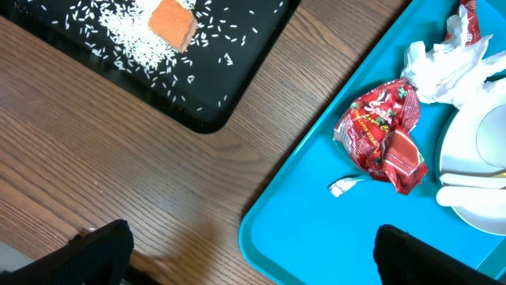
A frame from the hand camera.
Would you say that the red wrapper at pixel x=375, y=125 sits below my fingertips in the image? no
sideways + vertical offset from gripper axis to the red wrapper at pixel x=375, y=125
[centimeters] 13.2 cm right; 3.3 cm down
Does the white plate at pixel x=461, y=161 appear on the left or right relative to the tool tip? right
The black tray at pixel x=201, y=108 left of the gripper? yes
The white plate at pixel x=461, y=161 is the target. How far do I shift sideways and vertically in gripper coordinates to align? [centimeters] 24.4 cm right; 7.8 cm down
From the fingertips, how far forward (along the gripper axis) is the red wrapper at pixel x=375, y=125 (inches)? 7.4 in
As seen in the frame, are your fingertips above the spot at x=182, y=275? yes
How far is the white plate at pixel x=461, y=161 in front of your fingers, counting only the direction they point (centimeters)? 18.9 cm
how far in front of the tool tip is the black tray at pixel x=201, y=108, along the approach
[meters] 0.205 m
